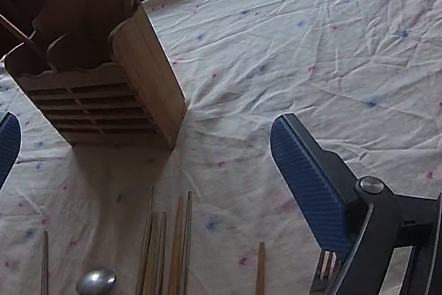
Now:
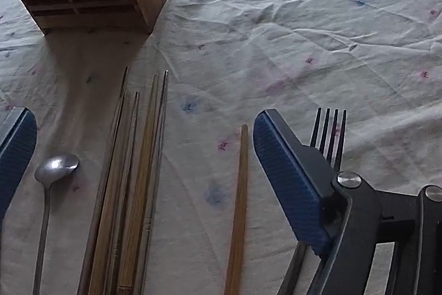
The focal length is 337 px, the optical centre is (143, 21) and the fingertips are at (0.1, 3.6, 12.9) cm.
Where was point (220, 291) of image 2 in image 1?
out of view
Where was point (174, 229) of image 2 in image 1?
out of view
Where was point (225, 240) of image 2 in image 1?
out of view
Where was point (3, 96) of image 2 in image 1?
[38, 210]
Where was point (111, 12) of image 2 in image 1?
[133, 133]
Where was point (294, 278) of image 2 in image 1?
out of view
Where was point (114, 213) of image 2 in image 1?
out of view
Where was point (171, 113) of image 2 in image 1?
[196, 231]
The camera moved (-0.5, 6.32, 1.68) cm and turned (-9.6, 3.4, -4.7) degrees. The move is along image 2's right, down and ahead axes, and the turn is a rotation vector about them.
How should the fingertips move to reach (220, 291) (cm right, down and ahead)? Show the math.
In image 1: out of view, so can't triangulate
Depth ≈ 13.1 cm
Right of the camera ≈ 4.0 cm
Down from the camera ≈ 14.2 cm
Offset = (right, down, depth) - fingertips = (4.0, 14.2, 13.1) - (0.1, 3.6, 12.9) = (3.9, 10.6, 0.2) cm
Is that point where the fingertips would close? no
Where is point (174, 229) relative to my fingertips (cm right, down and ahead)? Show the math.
In image 1: out of view, so can't triangulate
Depth ≈ 16.9 cm
Right of the camera ≈ 1.8 cm
Down from the camera ≈ 12.2 cm
Offset = (right, down, depth) - fingertips = (1.8, 12.2, 16.9) - (0.1, 3.6, 12.9) = (1.7, 8.6, 4.0) cm
Is that point where the fingertips would close? no
